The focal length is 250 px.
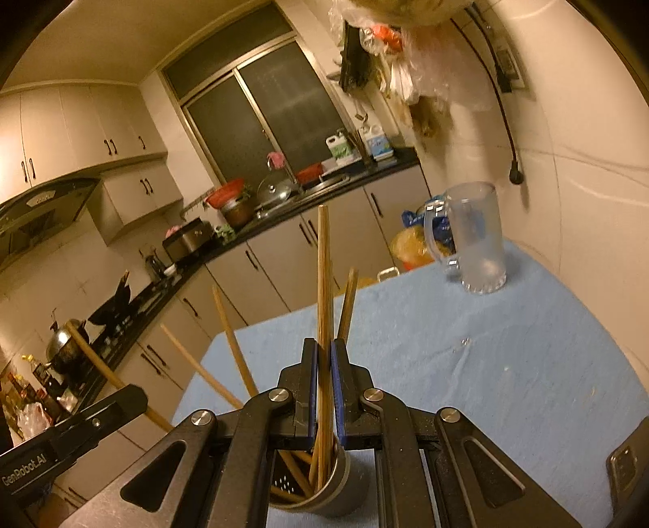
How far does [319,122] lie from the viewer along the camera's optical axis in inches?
63.23

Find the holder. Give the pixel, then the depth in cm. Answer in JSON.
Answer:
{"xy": [325, 487], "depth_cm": 12.0}

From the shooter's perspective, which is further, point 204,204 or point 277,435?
point 204,204

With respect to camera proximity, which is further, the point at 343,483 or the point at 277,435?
the point at 343,483

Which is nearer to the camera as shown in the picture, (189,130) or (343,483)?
(343,483)

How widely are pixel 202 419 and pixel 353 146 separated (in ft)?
6.112

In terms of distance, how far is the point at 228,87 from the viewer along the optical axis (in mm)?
1442

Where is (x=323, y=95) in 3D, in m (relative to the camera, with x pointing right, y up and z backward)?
(0.027, 1.392, -1.496)

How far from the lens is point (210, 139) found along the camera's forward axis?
65.73 inches

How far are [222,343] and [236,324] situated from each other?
114.4 cm

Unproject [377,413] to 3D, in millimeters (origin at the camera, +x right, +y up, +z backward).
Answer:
(20, -45, -74)

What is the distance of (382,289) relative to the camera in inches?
17.83

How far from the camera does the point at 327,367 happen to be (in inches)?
4.60

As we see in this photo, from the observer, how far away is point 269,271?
4.951 feet

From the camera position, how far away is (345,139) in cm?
157.7

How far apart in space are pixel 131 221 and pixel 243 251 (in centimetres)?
81.7

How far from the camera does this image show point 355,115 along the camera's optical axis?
4.701 ft

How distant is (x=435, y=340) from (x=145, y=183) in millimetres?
1983
